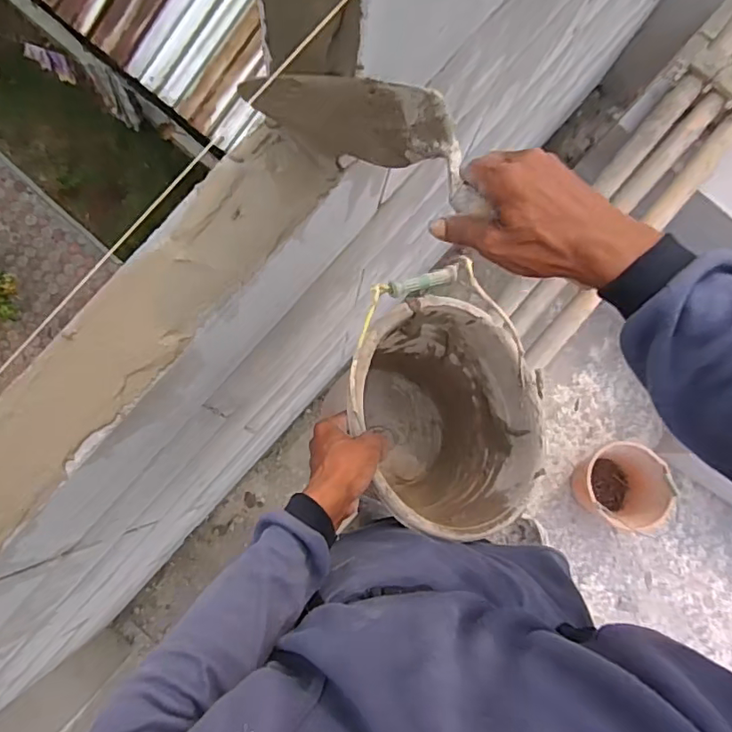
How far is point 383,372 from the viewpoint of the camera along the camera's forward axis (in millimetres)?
792

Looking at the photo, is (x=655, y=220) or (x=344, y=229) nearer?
(x=344, y=229)

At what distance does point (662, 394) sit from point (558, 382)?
176.7 centimetres

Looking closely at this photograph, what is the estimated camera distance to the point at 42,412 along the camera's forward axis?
1.412ft

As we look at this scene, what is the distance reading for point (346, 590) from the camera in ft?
1.538

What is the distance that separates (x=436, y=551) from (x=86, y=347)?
14.99 inches

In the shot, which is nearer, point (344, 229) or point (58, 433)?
point (58, 433)

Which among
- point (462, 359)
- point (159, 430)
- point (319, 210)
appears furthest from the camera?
point (462, 359)

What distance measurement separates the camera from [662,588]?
199.4 cm

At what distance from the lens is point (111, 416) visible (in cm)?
44.2

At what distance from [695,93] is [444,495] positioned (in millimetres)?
1653

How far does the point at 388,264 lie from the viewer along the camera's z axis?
1221 millimetres

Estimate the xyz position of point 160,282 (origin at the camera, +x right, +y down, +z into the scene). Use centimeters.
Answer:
(-19.0, -7.6, 46.6)

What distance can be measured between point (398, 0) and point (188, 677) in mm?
486

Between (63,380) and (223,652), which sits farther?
(63,380)

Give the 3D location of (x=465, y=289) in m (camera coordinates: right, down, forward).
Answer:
(0.364, -0.280, 2.126)

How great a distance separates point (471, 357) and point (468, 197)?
32.6 cm

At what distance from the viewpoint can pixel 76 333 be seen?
449mm

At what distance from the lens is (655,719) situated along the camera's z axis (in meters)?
0.213

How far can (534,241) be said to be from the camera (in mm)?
393

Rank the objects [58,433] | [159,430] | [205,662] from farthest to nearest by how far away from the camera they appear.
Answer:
[159,430], [58,433], [205,662]

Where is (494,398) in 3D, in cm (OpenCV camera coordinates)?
(16.6, 4.9, 73.2)

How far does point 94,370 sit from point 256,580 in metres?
0.238
